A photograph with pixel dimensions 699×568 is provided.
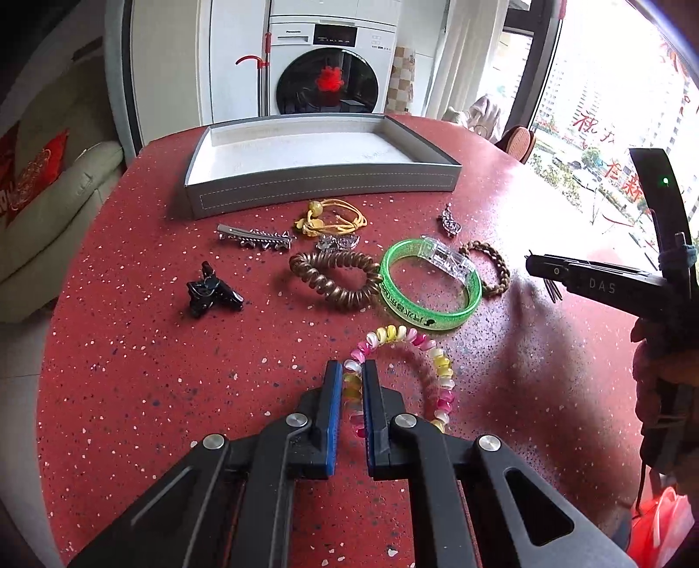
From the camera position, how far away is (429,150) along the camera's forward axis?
312mm

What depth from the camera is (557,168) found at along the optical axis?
3.24 meters

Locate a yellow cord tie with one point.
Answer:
[331,218]

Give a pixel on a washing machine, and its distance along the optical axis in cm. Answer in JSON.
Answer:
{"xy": [328, 70], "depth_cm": 91.5}

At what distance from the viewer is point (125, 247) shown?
0.19 metres

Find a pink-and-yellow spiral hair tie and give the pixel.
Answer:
[441,372]

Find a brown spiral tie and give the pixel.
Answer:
(333, 279)

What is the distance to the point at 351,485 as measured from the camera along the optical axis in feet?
0.35

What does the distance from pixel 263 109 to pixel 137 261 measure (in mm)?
1008

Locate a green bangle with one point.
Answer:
[430, 288]

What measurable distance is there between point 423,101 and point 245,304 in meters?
1.71

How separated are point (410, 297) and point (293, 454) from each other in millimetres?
139

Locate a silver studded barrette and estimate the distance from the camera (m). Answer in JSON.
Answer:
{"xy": [256, 238], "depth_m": 0.194}

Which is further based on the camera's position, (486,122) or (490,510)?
(486,122)

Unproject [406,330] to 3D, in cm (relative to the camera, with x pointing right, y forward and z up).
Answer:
(3.4, 16.7, -2.0)

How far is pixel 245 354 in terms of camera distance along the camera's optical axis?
144 mm

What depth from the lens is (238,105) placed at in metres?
0.95

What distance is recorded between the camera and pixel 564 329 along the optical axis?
183 mm

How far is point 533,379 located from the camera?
0.498ft

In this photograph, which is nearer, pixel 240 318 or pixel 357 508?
pixel 357 508

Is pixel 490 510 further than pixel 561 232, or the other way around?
pixel 561 232

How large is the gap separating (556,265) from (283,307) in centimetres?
20.8

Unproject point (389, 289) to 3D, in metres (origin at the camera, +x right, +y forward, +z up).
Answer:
(0.023, 0.169, 0.006)
